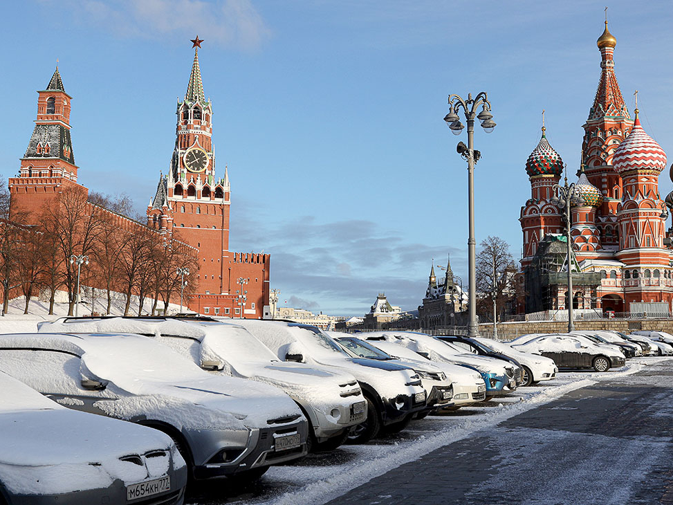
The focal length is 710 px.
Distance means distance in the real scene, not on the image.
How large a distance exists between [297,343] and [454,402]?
402cm

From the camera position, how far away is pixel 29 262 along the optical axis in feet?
205

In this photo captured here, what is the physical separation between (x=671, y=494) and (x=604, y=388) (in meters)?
12.3

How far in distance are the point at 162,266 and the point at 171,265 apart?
4.56 metres

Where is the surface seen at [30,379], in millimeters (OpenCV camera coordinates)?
(-3058, 1270, 7077)

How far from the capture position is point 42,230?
6949 cm

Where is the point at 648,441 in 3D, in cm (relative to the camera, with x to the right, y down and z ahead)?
(421, 255, 963)

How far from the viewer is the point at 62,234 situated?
226 feet

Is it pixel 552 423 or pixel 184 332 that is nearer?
pixel 184 332

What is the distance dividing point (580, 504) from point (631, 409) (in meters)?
7.91

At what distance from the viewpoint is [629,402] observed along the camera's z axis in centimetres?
1465

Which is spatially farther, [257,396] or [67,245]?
[67,245]

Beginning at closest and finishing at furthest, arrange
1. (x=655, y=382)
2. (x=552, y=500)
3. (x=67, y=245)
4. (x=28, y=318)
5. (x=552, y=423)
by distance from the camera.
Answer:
(x=552, y=500) → (x=552, y=423) → (x=655, y=382) → (x=28, y=318) → (x=67, y=245)

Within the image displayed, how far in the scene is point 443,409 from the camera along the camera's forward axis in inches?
544

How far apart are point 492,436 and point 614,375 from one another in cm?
1420

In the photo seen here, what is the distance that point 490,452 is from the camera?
8987 millimetres

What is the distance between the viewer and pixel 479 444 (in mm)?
9635

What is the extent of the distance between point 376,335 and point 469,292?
4975 millimetres

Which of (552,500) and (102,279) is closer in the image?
(552,500)

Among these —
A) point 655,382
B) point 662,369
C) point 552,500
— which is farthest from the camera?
point 662,369

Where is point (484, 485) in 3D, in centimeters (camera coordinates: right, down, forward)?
(146, 230, 704)

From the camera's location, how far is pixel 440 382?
11923 millimetres

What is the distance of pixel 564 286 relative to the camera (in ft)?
237
